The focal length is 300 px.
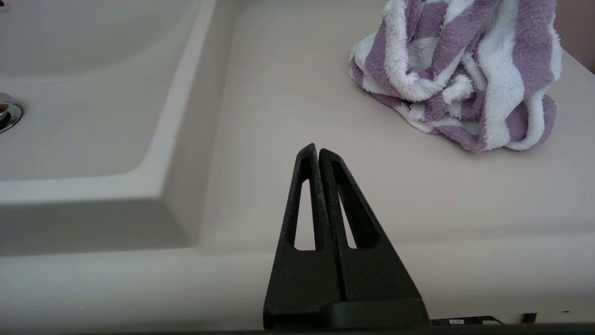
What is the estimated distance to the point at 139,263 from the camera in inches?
7.19

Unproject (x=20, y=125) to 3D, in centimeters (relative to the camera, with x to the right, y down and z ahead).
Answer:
(-30.7, -4.8, 32.5)

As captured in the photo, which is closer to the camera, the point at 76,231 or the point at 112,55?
the point at 76,231

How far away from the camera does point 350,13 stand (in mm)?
383

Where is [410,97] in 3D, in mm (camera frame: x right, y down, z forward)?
(86, -54, 230)

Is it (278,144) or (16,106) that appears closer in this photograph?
(278,144)

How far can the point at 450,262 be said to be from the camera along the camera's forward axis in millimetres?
174

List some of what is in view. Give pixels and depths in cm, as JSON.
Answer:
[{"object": "towel", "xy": [458, 74], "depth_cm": 21.9}]

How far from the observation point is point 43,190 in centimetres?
14.8

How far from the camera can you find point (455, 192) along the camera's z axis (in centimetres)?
21.1

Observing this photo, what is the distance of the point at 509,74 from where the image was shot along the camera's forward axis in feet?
0.653

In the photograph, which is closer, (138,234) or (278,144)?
(138,234)

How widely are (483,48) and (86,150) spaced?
349 millimetres

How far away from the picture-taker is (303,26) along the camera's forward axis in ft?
1.191

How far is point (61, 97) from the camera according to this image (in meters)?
0.351

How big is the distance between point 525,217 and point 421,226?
69 mm

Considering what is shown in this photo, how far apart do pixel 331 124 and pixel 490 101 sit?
4.63 inches

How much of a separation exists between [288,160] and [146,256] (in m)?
0.118
